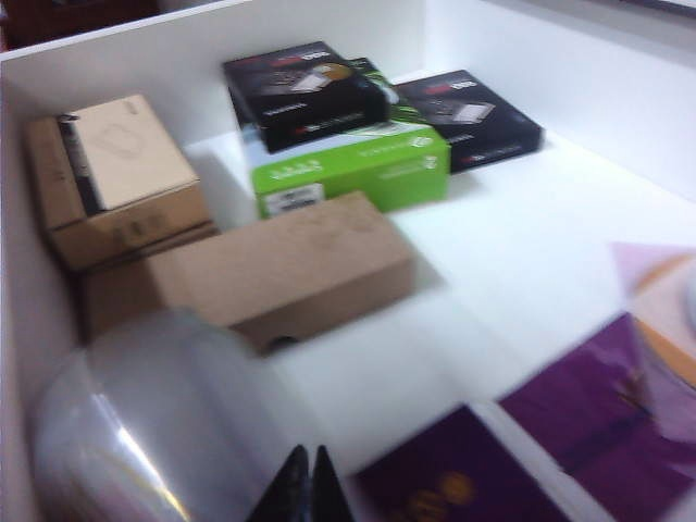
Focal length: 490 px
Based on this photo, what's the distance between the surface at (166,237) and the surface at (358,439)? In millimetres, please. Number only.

179

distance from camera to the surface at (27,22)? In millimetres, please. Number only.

1603

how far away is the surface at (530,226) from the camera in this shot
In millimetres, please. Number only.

361

